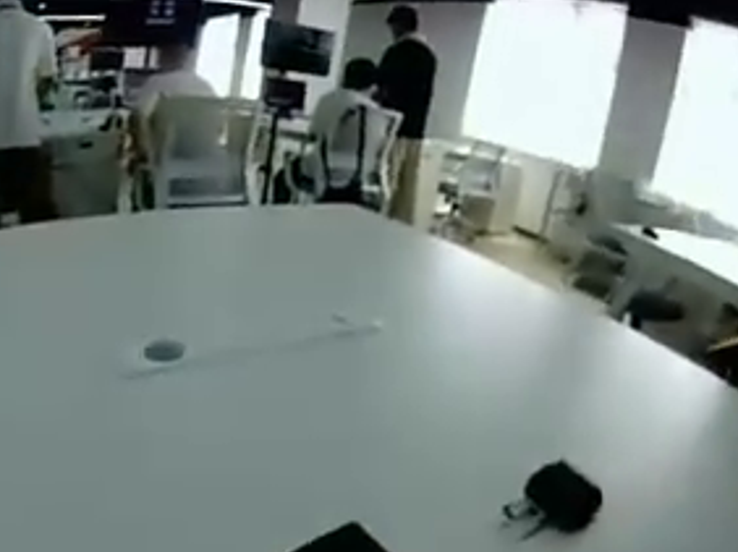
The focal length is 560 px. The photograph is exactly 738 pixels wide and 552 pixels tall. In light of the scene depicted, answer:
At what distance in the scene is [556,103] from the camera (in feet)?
15.46

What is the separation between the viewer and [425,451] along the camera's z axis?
0.43 m

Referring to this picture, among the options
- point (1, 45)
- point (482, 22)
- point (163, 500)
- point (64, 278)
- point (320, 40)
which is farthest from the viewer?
point (482, 22)

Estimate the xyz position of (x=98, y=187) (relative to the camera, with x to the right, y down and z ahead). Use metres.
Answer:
(-1.479, -0.552, 2.812)

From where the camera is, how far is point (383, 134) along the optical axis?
3.03 metres

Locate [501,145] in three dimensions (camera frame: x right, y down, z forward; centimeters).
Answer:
(124.7, -127.5, 510.1)

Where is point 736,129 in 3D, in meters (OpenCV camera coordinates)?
(2.857, -1.301, 3.583)

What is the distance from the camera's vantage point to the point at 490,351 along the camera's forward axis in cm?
63.9

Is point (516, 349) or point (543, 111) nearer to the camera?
point (516, 349)

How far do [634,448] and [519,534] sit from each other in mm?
208

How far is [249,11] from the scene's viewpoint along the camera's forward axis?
5765mm

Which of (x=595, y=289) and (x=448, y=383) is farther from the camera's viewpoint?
(x=595, y=289)

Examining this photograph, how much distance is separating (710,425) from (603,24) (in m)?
4.80

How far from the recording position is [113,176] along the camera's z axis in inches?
112.41

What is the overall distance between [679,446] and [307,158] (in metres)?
2.70

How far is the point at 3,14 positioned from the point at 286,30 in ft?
6.06

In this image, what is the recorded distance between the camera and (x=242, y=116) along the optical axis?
100.23 inches

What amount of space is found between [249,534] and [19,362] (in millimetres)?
303

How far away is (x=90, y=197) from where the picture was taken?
2802 mm

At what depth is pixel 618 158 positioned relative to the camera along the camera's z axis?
431.2cm

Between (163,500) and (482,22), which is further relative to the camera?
(482,22)

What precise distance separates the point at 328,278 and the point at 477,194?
3916 millimetres

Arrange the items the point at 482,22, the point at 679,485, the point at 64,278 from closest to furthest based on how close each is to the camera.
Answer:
the point at 679,485, the point at 64,278, the point at 482,22
